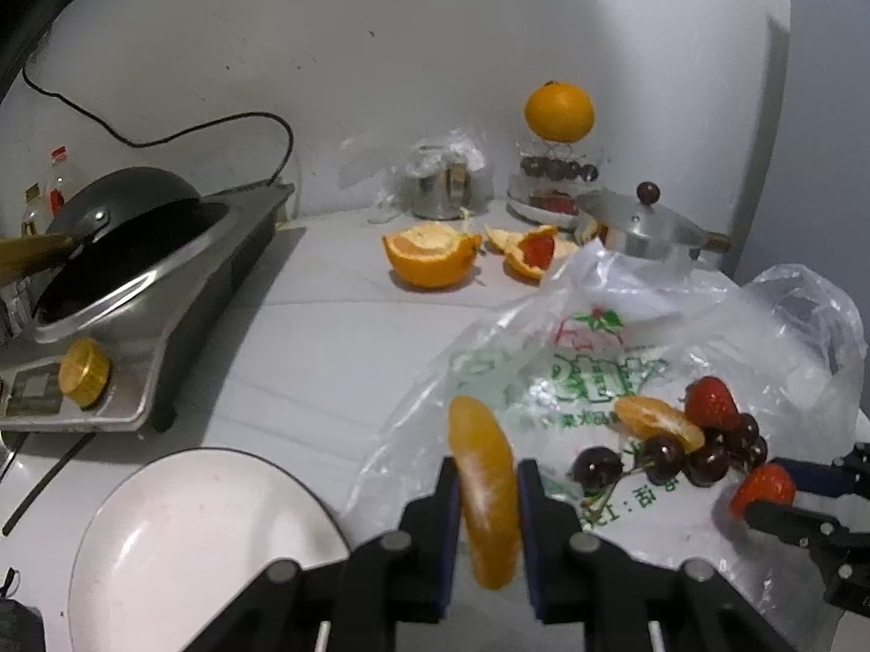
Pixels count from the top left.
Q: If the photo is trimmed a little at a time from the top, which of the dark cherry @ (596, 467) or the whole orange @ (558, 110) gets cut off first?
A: the whole orange
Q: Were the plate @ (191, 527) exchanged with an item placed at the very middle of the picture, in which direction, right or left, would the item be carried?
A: left
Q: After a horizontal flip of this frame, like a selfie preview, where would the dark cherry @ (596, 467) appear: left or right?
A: left
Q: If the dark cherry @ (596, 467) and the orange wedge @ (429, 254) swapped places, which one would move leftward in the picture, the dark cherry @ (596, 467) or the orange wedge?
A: the dark cherry
